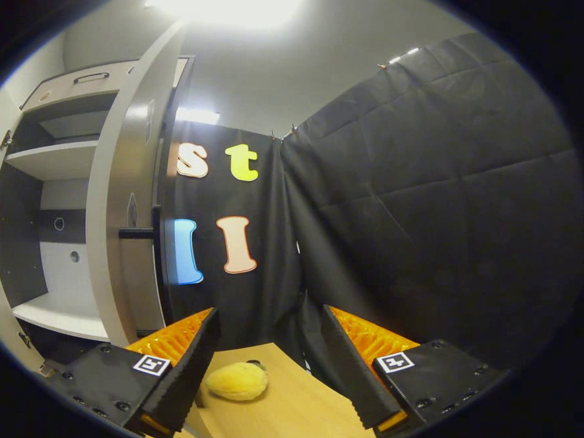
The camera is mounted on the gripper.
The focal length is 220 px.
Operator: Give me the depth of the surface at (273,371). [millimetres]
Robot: Around 609 mm.
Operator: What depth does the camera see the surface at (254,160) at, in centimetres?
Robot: About 112.0 cm.
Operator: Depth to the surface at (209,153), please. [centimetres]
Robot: 96.5 cm from the camera.
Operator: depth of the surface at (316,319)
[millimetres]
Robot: About 967 mm.
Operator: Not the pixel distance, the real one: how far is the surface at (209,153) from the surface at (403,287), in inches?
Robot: Approximately 42.5 in.
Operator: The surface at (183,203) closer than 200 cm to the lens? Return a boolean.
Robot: true
